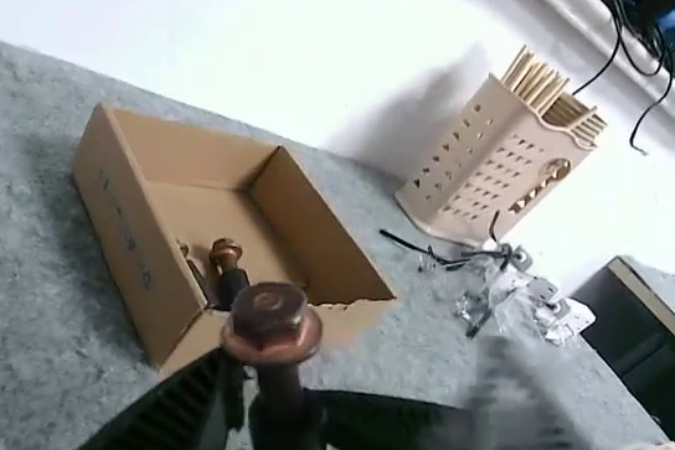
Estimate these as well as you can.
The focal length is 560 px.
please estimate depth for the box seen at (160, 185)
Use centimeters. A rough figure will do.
around 38 cm
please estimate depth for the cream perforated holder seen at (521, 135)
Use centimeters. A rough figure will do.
around 53 cm
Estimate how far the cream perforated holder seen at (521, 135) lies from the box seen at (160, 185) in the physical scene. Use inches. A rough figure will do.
around 14 in
